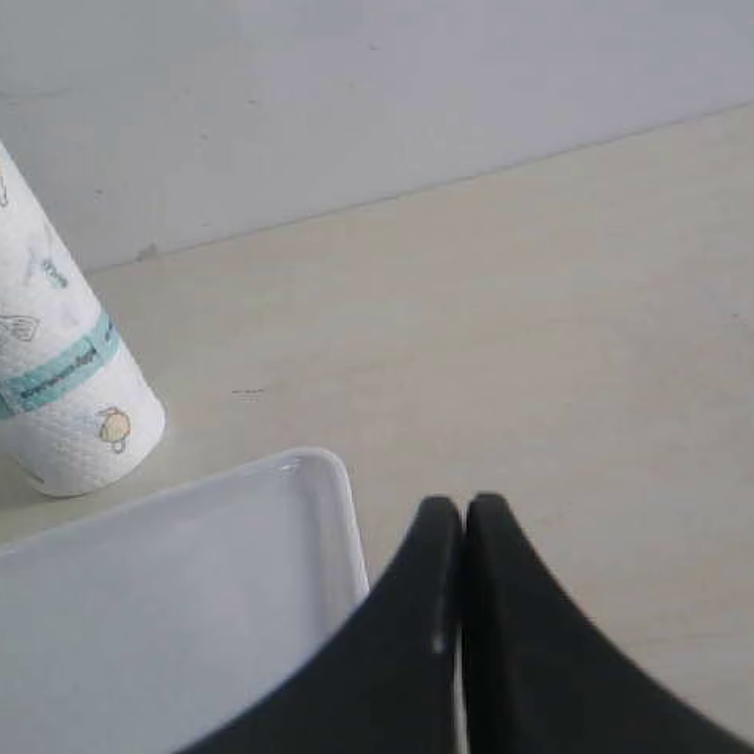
- How far do the fingertips need to slide left or right to match up with the roll at (40, 336), in inches? No need to be exact.
- Left 8 inches.
- Forward distance along the gripper's axis, fingertips to the roll at (40, 336), in inches? No need to be exact.
- 10 inches.
